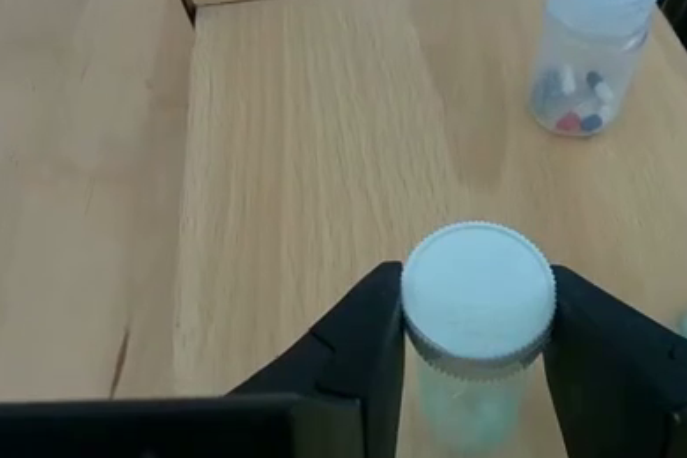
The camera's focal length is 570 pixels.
Can you tell whether the white cap at [480, 284] is broader than 4 centimeters? (Y/N)
=> N
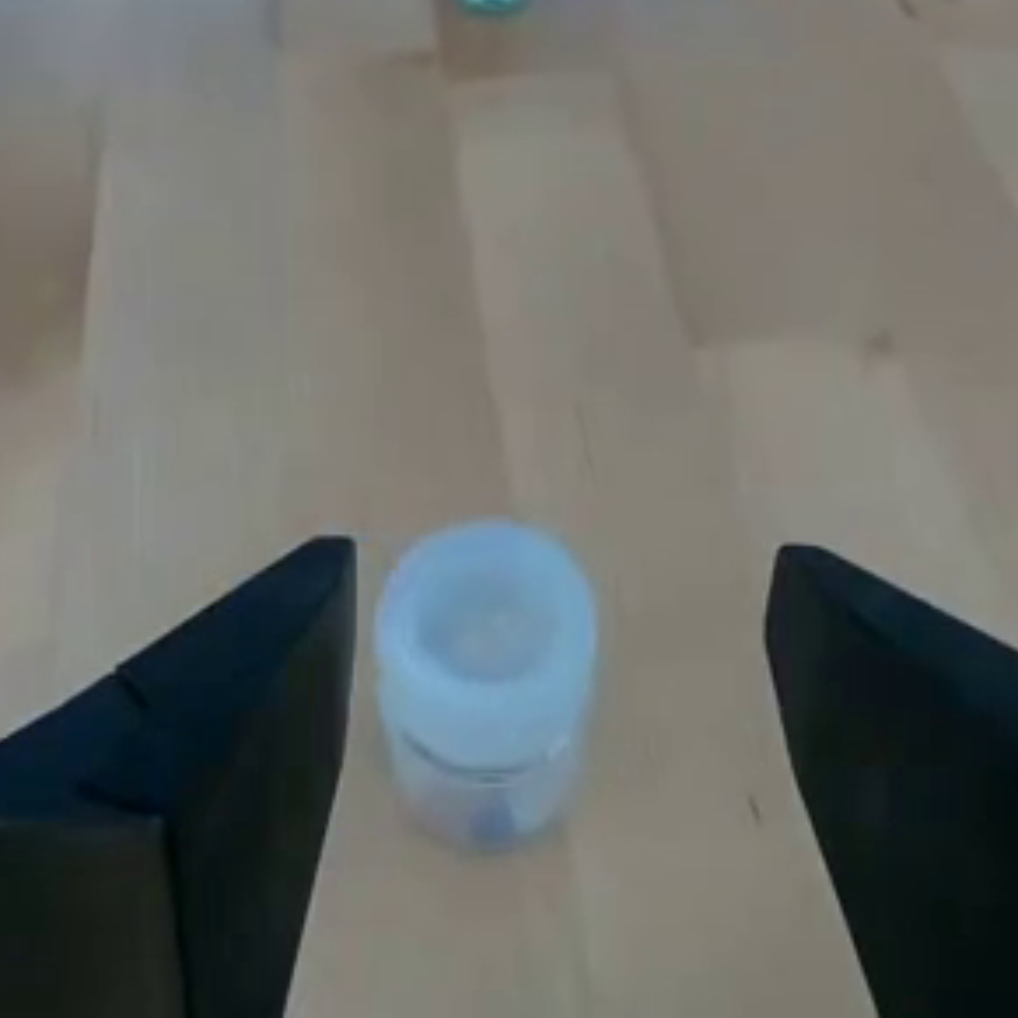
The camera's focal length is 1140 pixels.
Can you tell whether the small whitish medicine bottle at [491, 596] is broader than 2 centimeters? (Y/N)
=> Y
